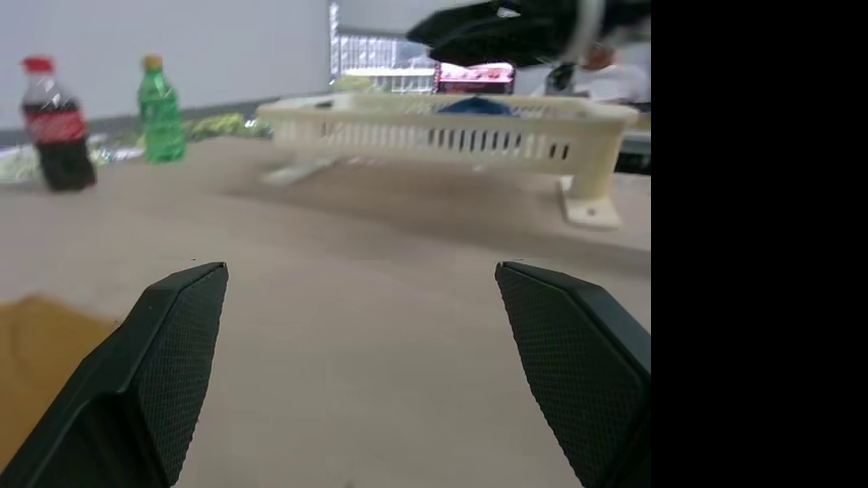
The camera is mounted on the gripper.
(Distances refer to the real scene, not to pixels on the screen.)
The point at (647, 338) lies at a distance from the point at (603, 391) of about 1.1 cm.
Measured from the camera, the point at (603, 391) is 6.3 cm away.
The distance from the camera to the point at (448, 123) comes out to 33.9 cm.
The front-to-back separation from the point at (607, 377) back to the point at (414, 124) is 29.0 cm.
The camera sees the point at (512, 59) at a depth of 32.4 cm.
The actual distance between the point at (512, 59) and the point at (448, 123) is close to 7.0 cm.
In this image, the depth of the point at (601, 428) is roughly 6.4 cm.
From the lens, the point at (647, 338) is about 6.2 cm away.
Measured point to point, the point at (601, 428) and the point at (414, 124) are 32.1 cm apart.
